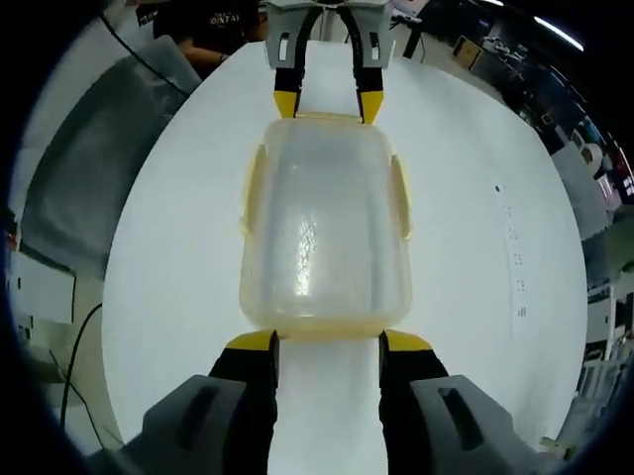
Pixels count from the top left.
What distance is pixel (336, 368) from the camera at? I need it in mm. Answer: 166
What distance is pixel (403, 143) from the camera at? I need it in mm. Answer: 262
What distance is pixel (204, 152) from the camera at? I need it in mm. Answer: 229
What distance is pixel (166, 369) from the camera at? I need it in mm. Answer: 142
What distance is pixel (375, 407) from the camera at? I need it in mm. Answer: 154
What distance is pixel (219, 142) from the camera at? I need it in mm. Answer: 237
